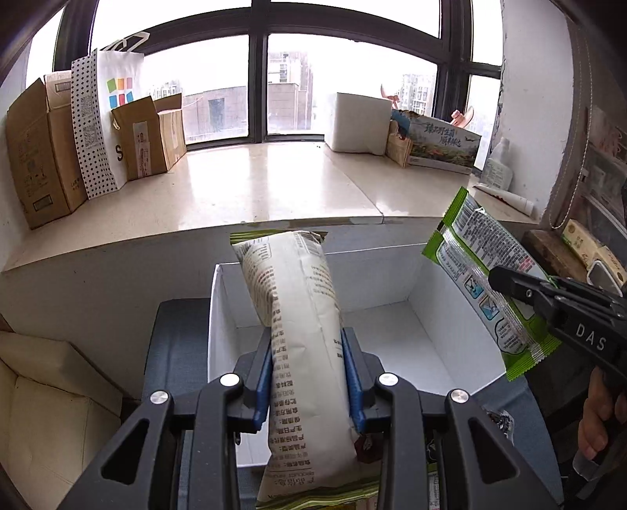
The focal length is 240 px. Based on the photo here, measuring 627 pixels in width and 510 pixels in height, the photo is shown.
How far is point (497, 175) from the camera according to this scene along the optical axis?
0.52 metres

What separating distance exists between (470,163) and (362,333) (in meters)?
0.71

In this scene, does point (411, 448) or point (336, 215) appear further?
point (336, 215)

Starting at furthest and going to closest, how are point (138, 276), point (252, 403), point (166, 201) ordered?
1. point (166, 201)
2. point (138, 276)
3. point (252, 403)

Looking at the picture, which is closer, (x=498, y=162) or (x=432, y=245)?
(x=432, y=245)

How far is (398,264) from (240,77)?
756 millimetres

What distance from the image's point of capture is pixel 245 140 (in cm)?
70.2

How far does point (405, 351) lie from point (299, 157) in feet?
1.66

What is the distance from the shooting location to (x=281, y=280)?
0.12m

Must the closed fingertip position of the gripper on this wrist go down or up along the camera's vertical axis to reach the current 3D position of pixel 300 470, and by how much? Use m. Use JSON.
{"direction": "down", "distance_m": 0.042}

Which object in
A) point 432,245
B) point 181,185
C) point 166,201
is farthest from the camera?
point 181,185

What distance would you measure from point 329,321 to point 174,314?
0.34 metres

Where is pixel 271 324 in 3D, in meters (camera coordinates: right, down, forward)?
(-0.017, 0.024, 0.108)

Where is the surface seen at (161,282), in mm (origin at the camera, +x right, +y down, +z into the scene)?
(-238, 17, 335)

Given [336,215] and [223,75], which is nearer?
[336,215]

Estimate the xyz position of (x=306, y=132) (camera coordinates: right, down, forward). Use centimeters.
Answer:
(-1.0, -49.1, 74.8)

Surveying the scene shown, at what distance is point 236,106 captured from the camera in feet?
2.10

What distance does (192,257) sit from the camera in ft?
1.05

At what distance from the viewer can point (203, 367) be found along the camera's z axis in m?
0.28

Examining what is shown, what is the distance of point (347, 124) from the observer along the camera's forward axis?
1.861 feet

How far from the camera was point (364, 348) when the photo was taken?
314mm

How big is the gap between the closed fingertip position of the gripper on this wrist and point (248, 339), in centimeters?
21.2

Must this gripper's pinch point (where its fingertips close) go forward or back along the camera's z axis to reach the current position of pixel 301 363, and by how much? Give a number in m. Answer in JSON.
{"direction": "back", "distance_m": 0.038}

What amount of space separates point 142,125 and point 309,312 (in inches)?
24.58

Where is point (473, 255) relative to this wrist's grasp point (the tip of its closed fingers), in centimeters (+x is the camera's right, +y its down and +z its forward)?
(13.1, -4.8, 2.9)

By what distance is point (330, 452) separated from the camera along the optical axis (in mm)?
73

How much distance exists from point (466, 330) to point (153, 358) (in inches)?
17.01
